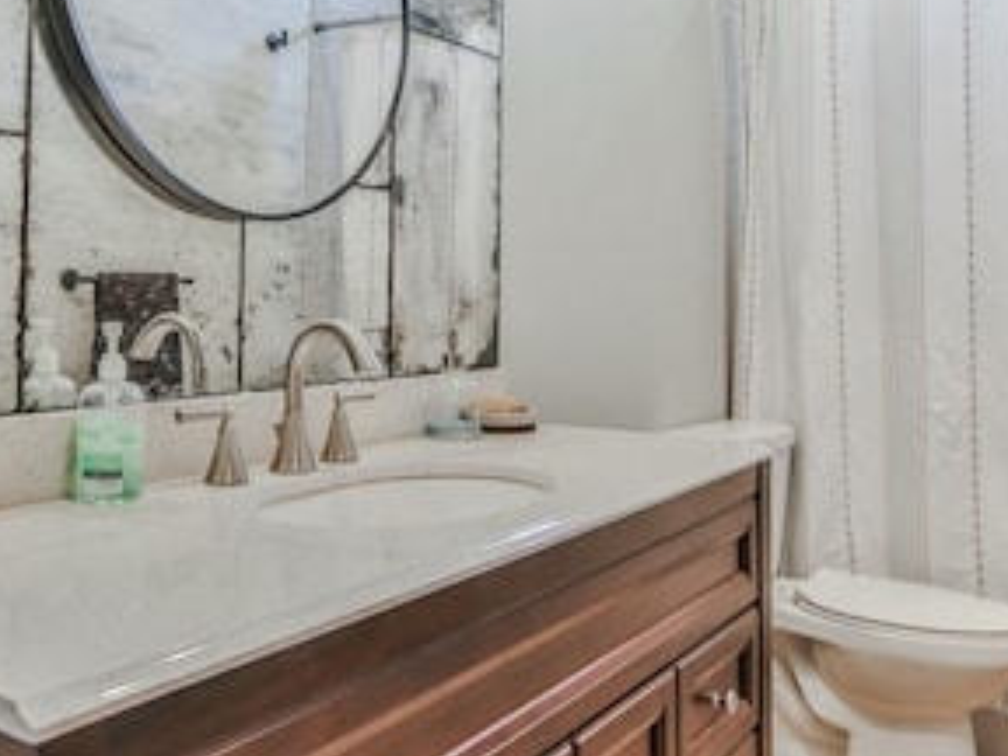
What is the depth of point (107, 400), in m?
1.14
